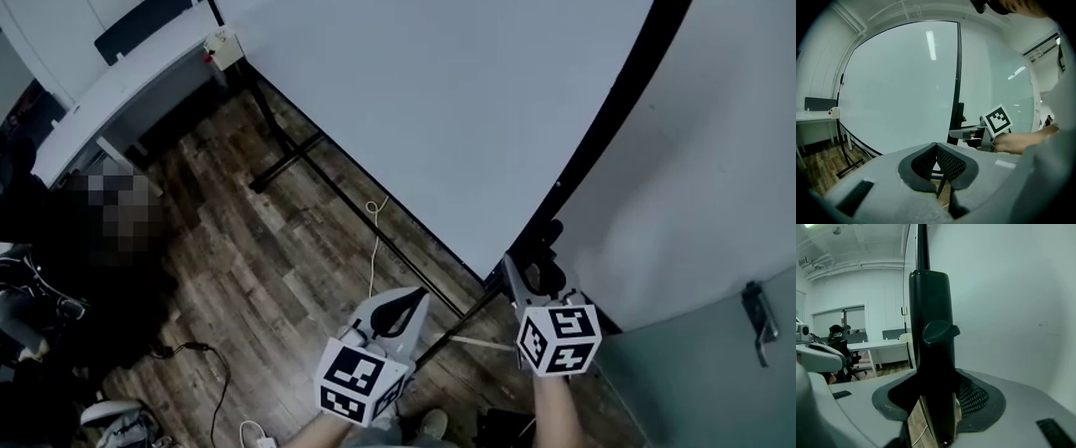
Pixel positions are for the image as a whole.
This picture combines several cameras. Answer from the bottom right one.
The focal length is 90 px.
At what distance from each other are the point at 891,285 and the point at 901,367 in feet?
7.580

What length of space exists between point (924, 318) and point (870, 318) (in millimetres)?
2601

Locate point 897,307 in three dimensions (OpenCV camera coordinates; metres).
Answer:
(-1.085, -0.783, 2.193)

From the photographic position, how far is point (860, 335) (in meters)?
1.856

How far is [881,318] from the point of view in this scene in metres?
2.072

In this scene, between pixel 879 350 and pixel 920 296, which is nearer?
pixel 920 296

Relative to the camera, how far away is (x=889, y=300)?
81.78 inches

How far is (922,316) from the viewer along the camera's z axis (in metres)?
0.079

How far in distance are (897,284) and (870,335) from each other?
5.342ft

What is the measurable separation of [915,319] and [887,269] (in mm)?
3014

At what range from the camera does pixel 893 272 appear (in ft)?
6.483

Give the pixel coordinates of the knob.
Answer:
(939, 331)

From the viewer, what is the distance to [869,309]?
6.251 feet

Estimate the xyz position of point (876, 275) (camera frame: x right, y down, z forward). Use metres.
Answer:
(-1.763, -1.707, 1.809)

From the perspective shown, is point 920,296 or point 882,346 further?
point 882,346

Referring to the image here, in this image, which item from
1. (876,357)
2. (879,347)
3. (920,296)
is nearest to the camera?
(920,296)

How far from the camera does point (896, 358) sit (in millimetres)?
2318

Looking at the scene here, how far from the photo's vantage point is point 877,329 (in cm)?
205.8
